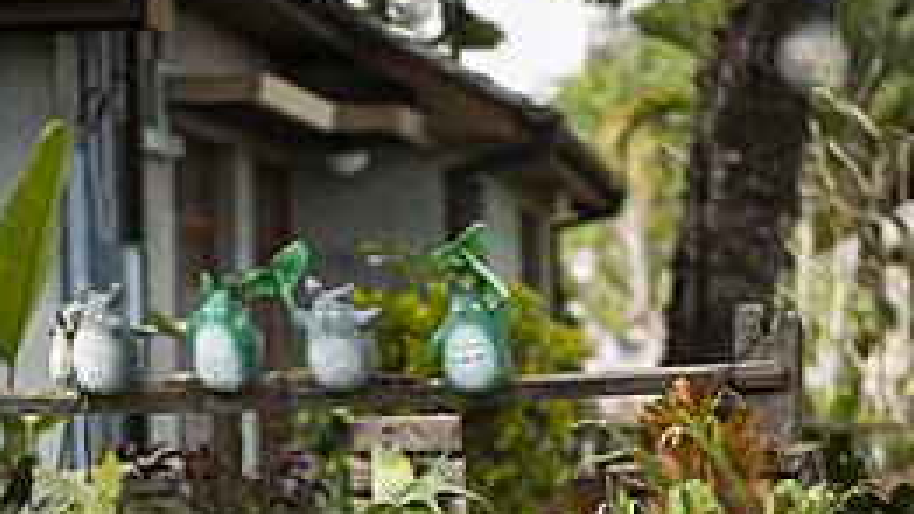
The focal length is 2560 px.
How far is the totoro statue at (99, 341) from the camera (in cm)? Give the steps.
Edges: (94, 289), (94, 397)
True size ≈ 25.7 cm
Size in pixels = 397 − 289 = 108 px
Depth = focal length × true size / size in pixels = 2560 × 25.7 / 108 = 609.2 cm
